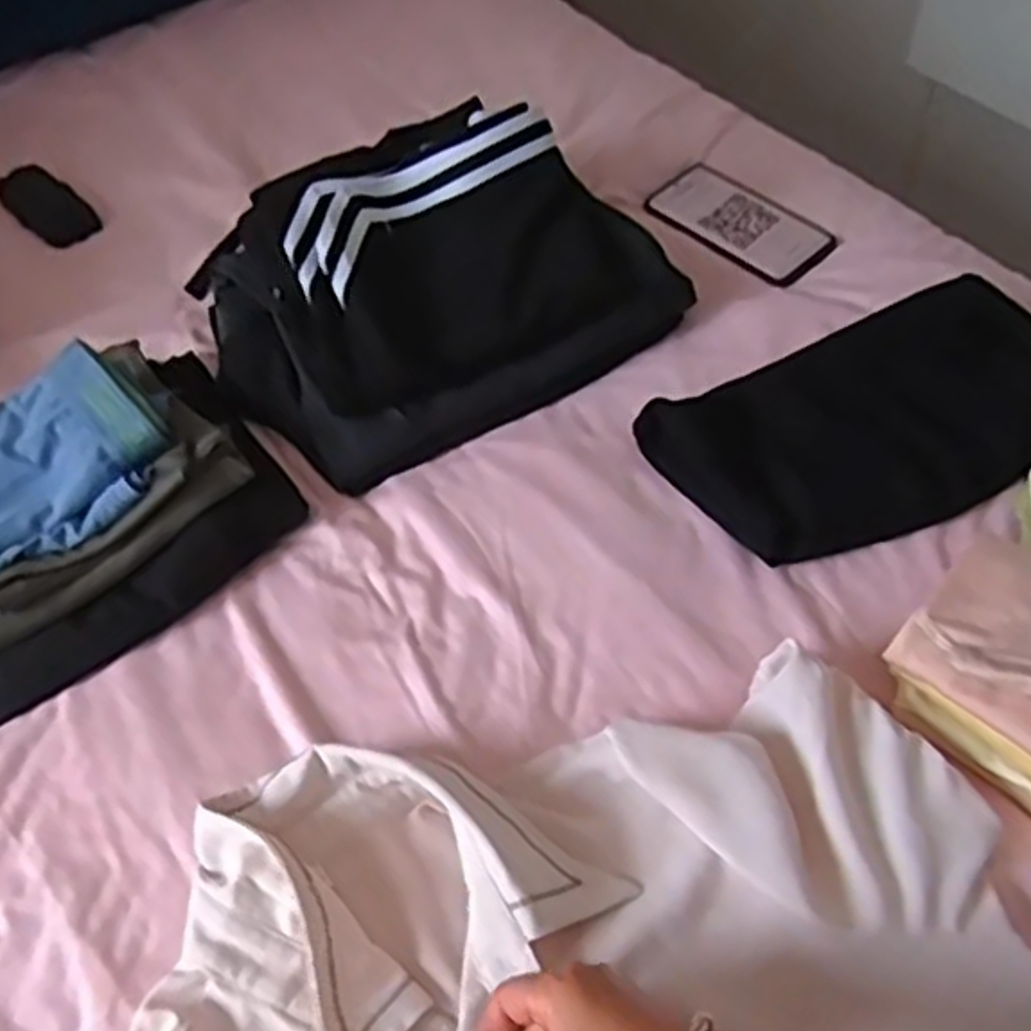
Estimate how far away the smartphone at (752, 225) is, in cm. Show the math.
Edge pixels: (666, 182), (815, 266)
Physical size across the view: about 15.1 cm
Apparent size = sqrt((815 - 666)^2 + (266 - 182)^2) = 171 px
Focal length: about 1050 px
Depth = focal length * physical size / apparent size = 1050 * 15.1 / 171 = 92.7 cm
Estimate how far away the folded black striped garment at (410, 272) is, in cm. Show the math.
Edge pixels: (241, 412), (639, 224)
Physical size across the view: about 33.5 cm
Apparent size = sqrt((639 - 241)^2 + (412 - 224)^2) = 440 px
Depth = focal length * physical size / apparent size = 1050 * 33.5 / 440 = 79.9 cm
